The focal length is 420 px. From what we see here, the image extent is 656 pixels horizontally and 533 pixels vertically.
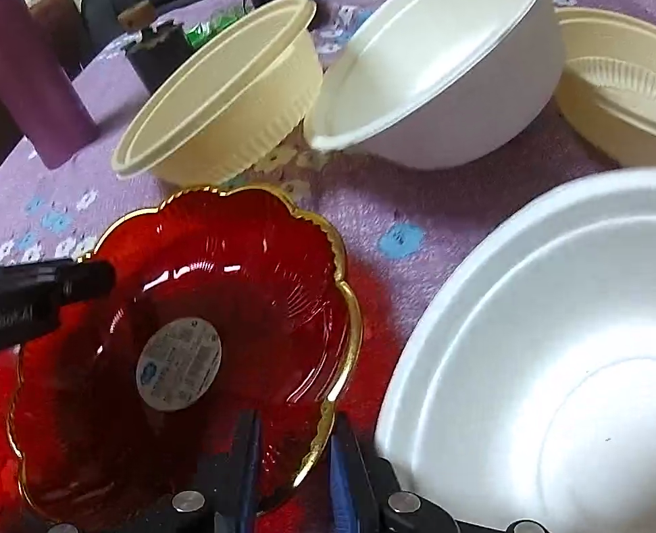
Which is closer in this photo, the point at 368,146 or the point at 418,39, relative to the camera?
the point at 368,146

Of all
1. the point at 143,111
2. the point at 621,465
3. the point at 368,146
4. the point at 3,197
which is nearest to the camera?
the point at 621,465

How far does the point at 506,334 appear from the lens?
12.1cm

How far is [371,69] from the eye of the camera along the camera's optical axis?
22.1 cm

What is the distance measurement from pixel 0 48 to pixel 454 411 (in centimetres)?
39.9

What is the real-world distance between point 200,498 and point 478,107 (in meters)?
0.139

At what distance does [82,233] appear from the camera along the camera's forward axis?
0.246 m

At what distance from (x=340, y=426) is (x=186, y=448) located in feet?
0.222

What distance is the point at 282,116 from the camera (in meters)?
0.189

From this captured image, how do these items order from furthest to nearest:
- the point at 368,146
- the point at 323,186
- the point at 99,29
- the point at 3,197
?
the point at 99,29, the point at 3,197, the point at 323,186, the point at 368,146

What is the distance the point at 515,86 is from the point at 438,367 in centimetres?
9.9

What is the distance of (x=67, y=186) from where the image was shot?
293 millimetres

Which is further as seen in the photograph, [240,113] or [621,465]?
[240,113]

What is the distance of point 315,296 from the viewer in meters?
0.151

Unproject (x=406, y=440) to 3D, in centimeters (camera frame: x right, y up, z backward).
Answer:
(2.2, -4.6, -10.3)

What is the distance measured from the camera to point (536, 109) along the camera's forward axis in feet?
0.459

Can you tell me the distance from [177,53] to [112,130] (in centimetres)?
9.2

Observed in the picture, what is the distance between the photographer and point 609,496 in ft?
0.310

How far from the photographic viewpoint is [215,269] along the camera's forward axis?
6.99 inches

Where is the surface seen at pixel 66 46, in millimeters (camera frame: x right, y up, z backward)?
(-1055, 971, -1315)

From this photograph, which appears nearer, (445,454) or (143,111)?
(445,454)

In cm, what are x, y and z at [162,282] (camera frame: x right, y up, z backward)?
(-7.7, -0.6, -18.3)

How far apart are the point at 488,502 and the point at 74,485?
0.151 m
